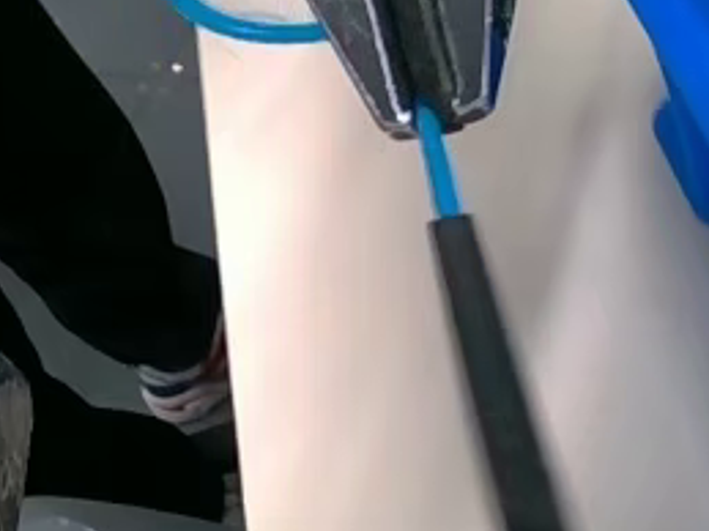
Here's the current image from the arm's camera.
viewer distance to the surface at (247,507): 0.270 m
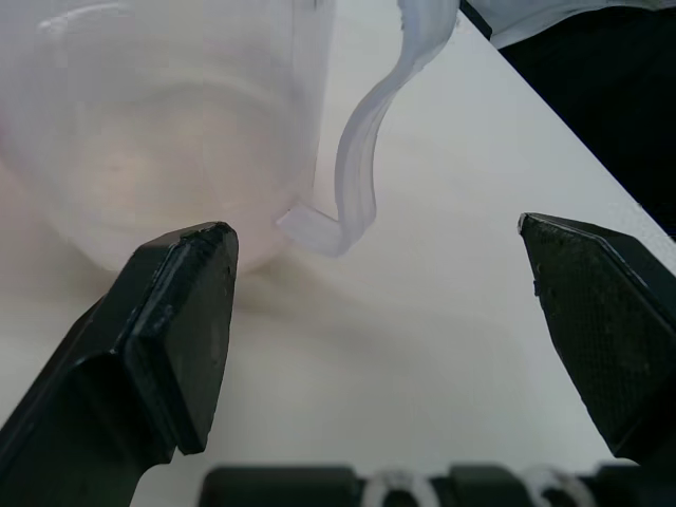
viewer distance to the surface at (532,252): 0.093 m
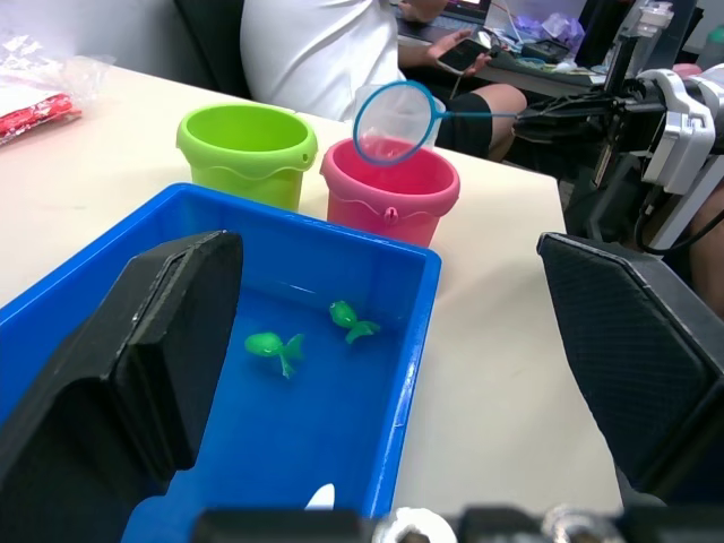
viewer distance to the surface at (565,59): 1.262 m
